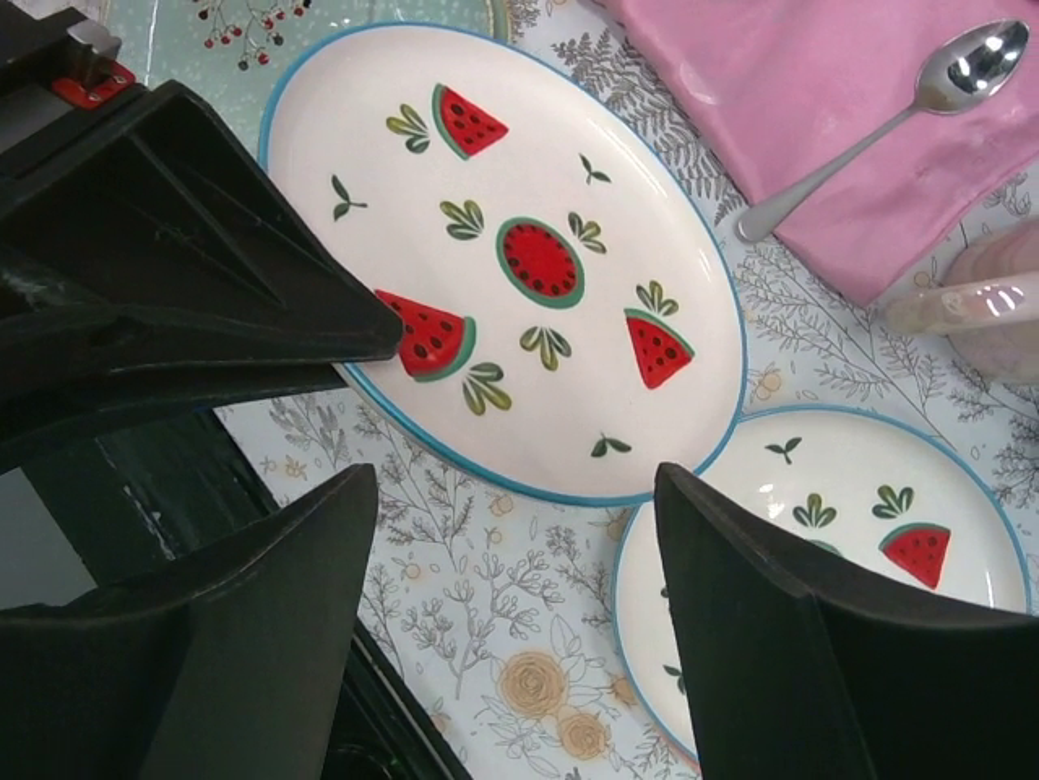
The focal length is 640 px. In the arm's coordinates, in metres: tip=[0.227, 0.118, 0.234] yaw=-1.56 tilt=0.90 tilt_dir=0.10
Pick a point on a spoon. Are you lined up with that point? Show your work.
Spoon: pixel (976, 64)
Spot straight below the gripper: (530, 465)
Gap right in the image: about 0.212 m
Gap up in the image: about 0.195 m
Image right, in the arm's axes = (cos(yaw), sin(yaw)) = (cos(-1.56), sin(-1.56)) = (0.011, -1.000)
Image up, in the arm's axes = (-sin(yaw), cos(yaw)) = (1.000, 0.011)
Move = gap right * image right + gap up * image up = 0.212 * (0.011, -1.000) + 0.195 * (1.000, 0.011) = (0.197, -0.210) m
Goal = tip + move = (0.227, 0.118) + (0.197, -0.210) = (0.424, -0.092) m
Distance to move = sqrt(0.197^2 + (-0.210)^2) = 0.288 m
Lined up (within 0.02 m)? 0.288 >= 0.02, so no
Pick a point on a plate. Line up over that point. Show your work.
Plate: pixel (554, 275)
Spot straight below the gripper: (530, 465)
Gap right in the image: about 0.004 m
Gap up in the image: about 0.067 m
Image right, in the arm's axes = (cos(yaw), sin(yaw)) = (cos(-1.56), sin(-1.56)) = (0.011, -1.000)
Image up, in the arm's axes = (-sin(yaw), cos(yaw)) = (1.000, 0.011)
Move = gap right * image right + gap up * image up = 0.004 * (0.011, -1.000) + 0.067 * (1.000, 0.011) = (0.067, -0.003) m
Goal = tip + move = (0.227, 0.118) + (0.067, -0.003) = (0.294, 0.115) m
Distance to move = sqrt(0.067^2 + (-0.003)^2) = 0.067 m
Lined up before the move (within 0.02 m)? 0.067 >= 0.02, so no
